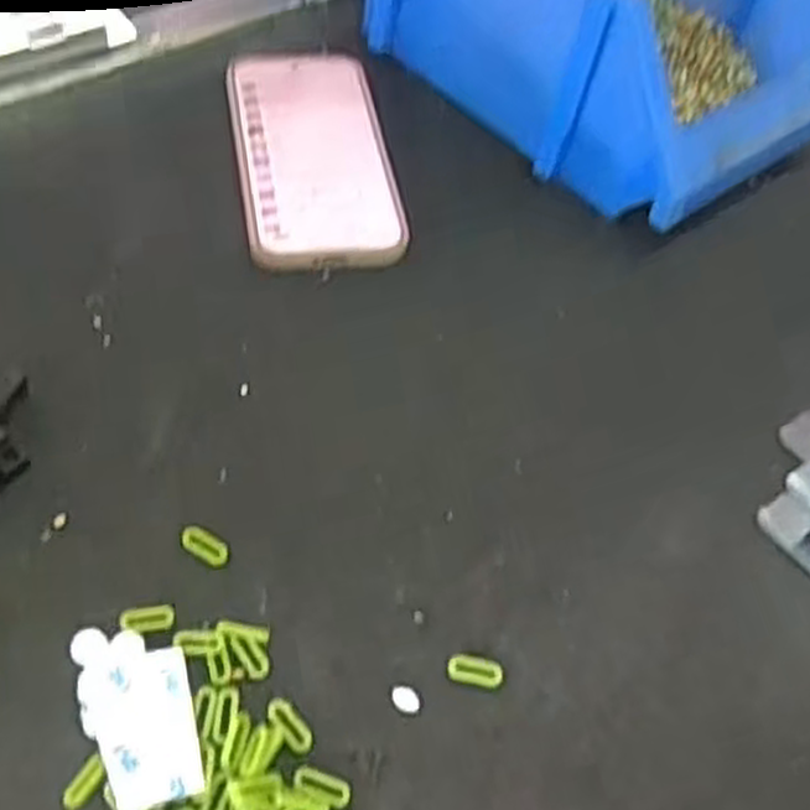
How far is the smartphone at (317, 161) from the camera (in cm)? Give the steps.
Opposite edges: (318, 53), (317, 269)
Actual span across the view ≈ 11.5 cm
Apparent span = √((318 - 317)² + (269 - 53)²) = 216 px
Focal length ≈ 970 px
Depth = focal length × actual span / apparent span = 970 × 11.5 / 216 = 51.6 cm
